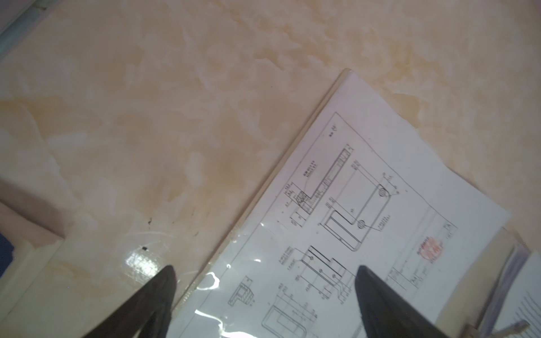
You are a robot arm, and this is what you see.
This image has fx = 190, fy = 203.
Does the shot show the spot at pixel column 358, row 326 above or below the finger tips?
below
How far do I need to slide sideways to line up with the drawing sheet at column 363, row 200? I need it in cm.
9.6 centimeters to the right
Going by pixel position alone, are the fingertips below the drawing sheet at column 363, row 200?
yes
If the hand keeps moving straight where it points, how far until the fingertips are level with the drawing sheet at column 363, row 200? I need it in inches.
approx. 3.4 inches
